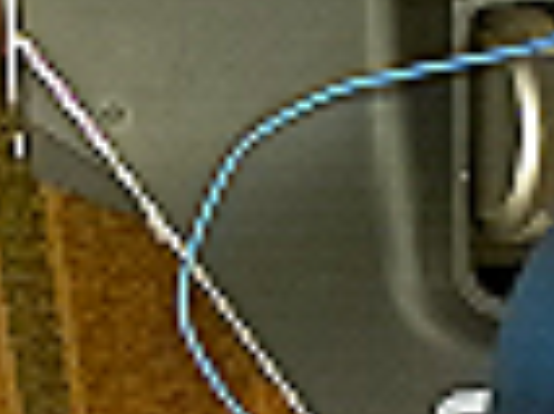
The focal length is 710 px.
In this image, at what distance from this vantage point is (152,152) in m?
0.377

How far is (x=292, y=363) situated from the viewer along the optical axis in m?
0.381

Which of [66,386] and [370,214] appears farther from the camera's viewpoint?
[66,386]

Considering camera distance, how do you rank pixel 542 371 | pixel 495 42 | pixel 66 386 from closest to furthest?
pixel 542 371
pixel 495 42
pixel 66 386

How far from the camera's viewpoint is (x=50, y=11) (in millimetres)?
372

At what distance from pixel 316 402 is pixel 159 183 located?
5.56 inches

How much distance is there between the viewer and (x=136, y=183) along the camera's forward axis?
379 mm

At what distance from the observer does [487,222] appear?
1.294 ft

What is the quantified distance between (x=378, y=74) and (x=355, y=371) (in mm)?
159

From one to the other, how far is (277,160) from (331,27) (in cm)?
7.9

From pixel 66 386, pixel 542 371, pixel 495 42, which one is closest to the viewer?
pixel 542 371

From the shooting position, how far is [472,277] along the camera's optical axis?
0.382m

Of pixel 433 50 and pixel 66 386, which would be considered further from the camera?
pixel 66 386

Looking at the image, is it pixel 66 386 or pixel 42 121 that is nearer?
pixel 42 121

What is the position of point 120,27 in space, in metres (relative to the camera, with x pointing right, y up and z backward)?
(-0.081, 0.094, -0.376)

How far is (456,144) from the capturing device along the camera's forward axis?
37.8 cm

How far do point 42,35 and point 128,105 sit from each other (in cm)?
5.5

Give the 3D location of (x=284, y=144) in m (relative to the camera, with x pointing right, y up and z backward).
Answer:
(0.005, 0.034, -0.379)

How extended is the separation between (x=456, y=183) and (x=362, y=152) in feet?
0.176

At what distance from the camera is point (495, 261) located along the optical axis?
1.310 ft

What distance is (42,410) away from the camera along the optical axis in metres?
0.728

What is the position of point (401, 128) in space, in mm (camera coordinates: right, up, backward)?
(67, 42, -374)

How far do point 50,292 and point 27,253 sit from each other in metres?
0.043
